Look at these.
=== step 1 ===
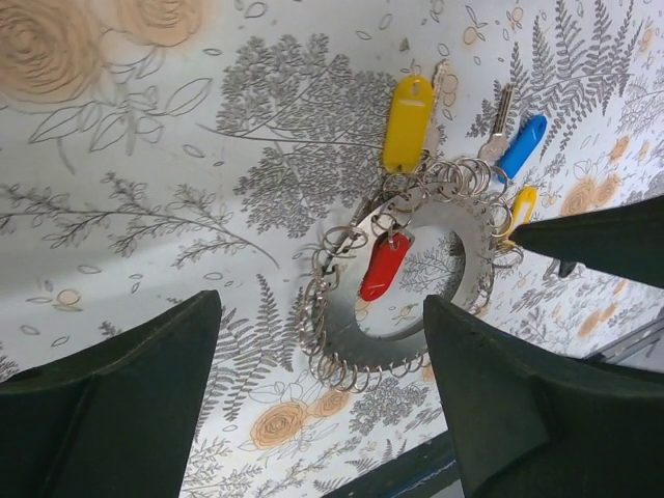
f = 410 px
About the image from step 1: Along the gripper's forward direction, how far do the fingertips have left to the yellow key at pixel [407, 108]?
The yellow key at pixel [407, 108] is 9.9 cm ahead.
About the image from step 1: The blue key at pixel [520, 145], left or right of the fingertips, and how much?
12.4 cm to the right, approximately.
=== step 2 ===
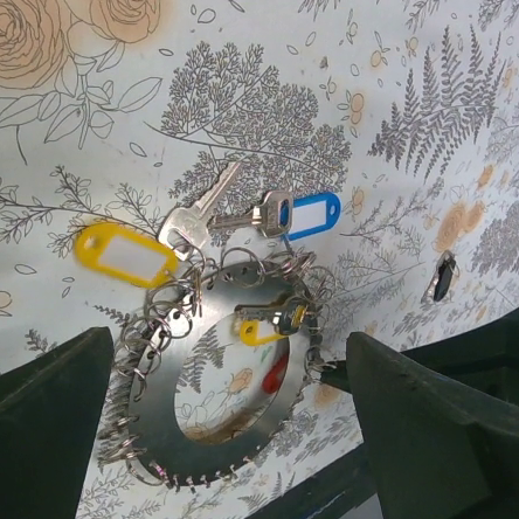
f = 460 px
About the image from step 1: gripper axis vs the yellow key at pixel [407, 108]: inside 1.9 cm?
No
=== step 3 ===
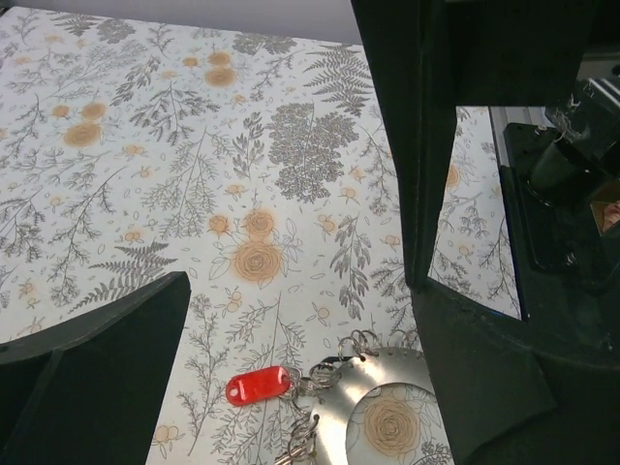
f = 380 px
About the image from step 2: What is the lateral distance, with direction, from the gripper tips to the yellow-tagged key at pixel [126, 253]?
Probably 4.3 cm to the left.
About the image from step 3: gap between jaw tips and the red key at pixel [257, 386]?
I estimate 16.6 cm.
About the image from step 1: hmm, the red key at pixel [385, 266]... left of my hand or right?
right
